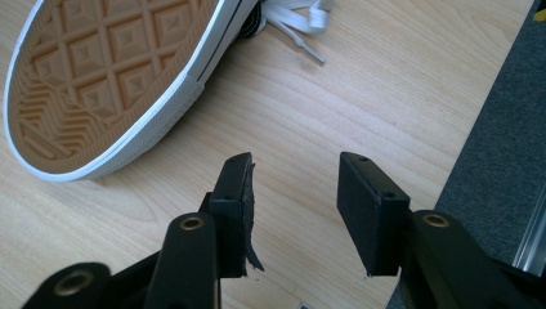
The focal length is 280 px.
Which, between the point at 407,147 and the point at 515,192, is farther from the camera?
the point at 515,192

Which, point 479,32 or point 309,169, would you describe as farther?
point 479,32

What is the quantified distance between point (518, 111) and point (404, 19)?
0.960m

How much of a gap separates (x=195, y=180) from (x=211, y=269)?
0.126m

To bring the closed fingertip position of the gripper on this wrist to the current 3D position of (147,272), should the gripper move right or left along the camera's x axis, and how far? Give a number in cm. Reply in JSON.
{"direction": "left", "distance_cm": 3.9}

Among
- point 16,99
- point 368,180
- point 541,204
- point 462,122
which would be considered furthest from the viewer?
point 541,204

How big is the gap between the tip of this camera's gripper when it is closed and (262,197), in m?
0.066

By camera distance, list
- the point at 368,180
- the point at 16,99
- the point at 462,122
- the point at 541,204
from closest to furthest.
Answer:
the point at 368,180
the point at 16,99
the point at 462,122
the point at 541,204

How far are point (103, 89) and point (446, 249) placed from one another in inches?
6.00

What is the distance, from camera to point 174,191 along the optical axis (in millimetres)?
174

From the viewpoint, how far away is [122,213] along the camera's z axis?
172 millimetres

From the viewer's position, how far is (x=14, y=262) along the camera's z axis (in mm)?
165

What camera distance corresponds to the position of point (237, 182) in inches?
3.30

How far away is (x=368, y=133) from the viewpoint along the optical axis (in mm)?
182

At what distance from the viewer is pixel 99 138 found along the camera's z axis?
0.138 metres

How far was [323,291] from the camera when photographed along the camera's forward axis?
161mm

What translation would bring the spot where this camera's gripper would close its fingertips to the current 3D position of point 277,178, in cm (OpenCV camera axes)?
(-0.6, 0.9, 6.4)

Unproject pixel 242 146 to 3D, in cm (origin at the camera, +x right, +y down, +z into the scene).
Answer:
(-1.9, -0.5, 18.1)

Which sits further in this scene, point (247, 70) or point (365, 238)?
point (247, 70)

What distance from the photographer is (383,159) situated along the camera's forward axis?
0.585ft

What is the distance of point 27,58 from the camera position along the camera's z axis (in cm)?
14.5

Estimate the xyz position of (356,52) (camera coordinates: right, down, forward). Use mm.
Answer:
(58, -71, 195)

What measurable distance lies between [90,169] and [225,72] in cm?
10.1

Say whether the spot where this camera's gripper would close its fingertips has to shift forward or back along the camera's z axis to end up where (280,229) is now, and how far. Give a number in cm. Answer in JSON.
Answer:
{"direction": "forward", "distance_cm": 5.7}

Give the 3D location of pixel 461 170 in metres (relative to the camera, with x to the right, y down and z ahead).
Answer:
(0.572, 0.049, 0.841)

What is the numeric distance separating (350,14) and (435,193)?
0.137 m

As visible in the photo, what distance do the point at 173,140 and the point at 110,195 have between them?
51 millimetres
